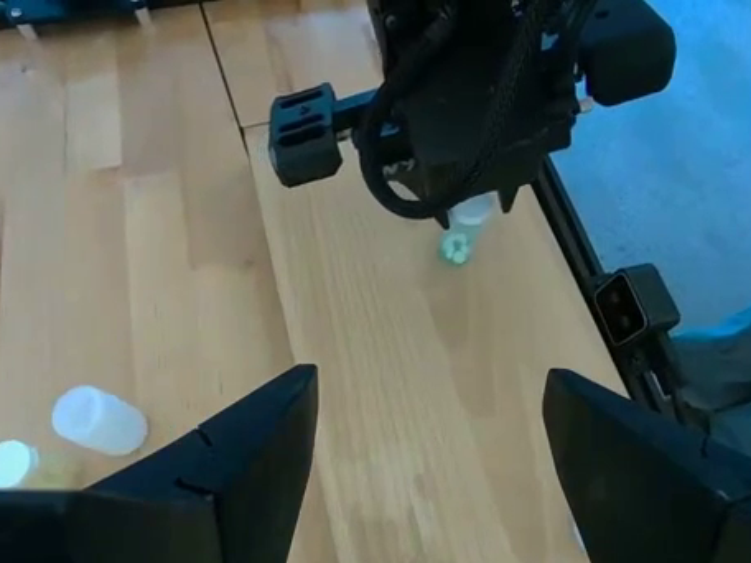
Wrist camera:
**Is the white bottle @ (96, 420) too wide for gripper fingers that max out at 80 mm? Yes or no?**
no

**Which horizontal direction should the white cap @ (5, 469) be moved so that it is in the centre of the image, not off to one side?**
right

